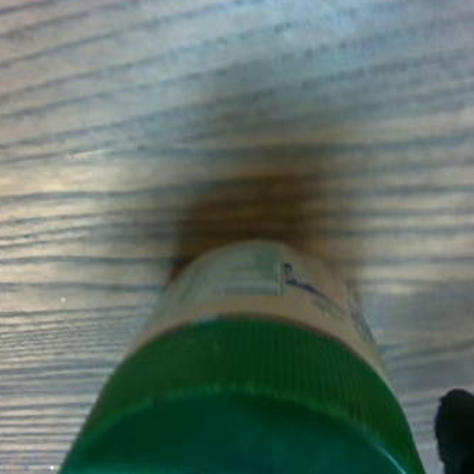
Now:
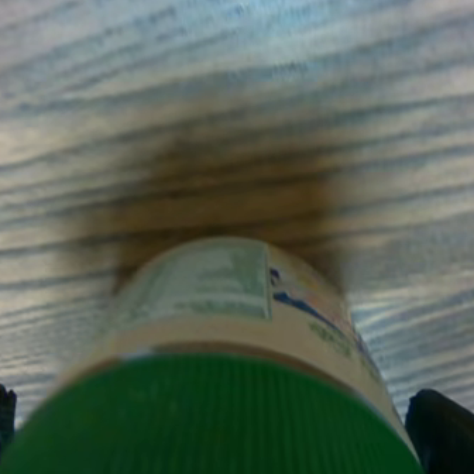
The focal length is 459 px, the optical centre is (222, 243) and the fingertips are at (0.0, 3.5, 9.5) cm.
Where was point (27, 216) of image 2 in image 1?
[129, 233]
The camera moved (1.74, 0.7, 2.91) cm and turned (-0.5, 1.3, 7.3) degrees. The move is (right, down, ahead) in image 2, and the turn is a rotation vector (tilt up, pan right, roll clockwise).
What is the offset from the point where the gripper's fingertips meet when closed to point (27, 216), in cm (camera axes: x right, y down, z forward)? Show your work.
Match in image 1: (129, 233)
Lens distortion: small
With the camera's turn undone = (129, 233) rotated by (0.5, -1.3, -7.3) degrees = (117, 242)
Parallax in x = 117 - 27 = 90 px
Pixels from centre = 117 - 222 = -105 px
Depth = (focal length * move right - pixels from centre * move ahead) / parallax = (459 * 1.74 - (-105) * 2.91) / 90 = (798.66 - (-305.55)) / 90 = 1104.21 / 90 = 12.3 cm
Right of the camera = (x - centre x) * depth / focal length = (27 - 222) * 12.3 / 459 = -5.2 cm
Down from the camera = (y - centre y) * depth / focal length = (216 - 243) * 12.3 / 459 = -0.7 cm
From the fingertips = (right, down, depth) - fingertips = (-5.2, -0.7, 12.3) - (0.0, 3.5, 9.5) = (-5.2, -4.2, 2.8) cm
Is that point where the fingertips would close? no
